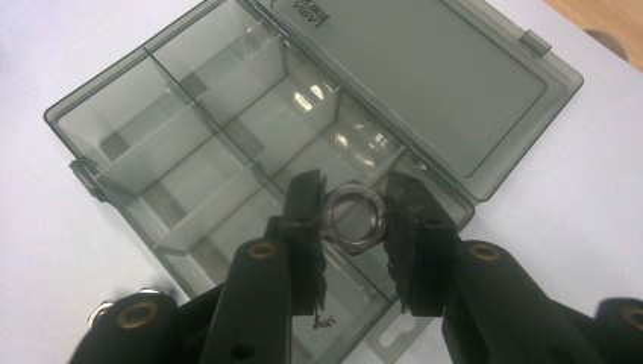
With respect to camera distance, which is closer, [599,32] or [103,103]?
[103,103]

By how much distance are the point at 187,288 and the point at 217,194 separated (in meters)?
0.06

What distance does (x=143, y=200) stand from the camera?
204mm

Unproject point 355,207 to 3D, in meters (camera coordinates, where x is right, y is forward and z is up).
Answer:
(0.011, 0.102, -0.008)

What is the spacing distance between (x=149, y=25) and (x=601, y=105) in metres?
0.32

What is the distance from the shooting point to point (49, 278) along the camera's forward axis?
7.52 inches

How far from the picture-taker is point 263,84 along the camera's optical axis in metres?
0.21

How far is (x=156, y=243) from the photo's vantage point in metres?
0.16

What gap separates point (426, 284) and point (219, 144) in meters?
0.17

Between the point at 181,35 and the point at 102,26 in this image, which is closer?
the point at 181,35

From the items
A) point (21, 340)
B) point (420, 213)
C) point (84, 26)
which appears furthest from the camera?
point (84, 26)

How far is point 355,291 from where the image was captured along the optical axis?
0.19 metres

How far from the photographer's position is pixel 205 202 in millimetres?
162

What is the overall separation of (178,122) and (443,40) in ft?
0.62

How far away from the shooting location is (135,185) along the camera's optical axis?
0.19 meters

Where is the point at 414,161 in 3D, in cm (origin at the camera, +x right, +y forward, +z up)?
(5.0, 17.7, 1.1)

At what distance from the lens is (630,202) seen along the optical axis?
208mm
